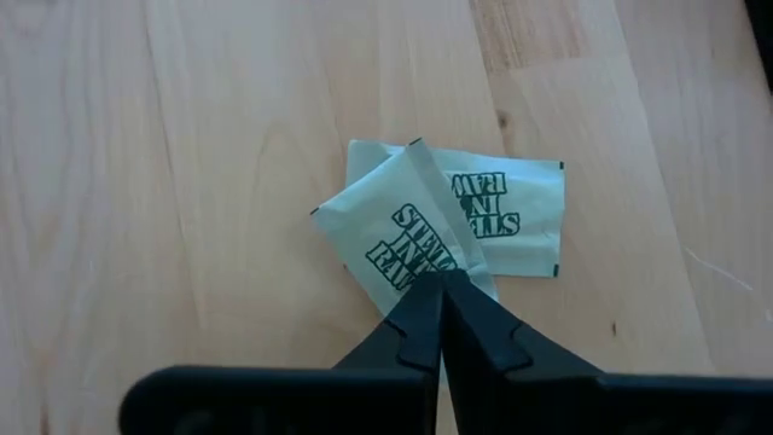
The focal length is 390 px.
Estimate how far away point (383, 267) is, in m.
0.100
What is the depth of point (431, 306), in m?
0.081
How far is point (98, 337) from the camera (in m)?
0.098
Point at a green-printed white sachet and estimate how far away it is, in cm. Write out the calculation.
Position in the image: (393, 224)
Endpoints: (360, 284), (463, 213)
Size in the image = sqrt((463 - 360)**2 + (284 - 213)**2) = 125 px
Real size ~ 3.2 cm
Distance from the camera = focal length * real size / size in the image = 390 * 3.2 / 125 = 10.0 cm
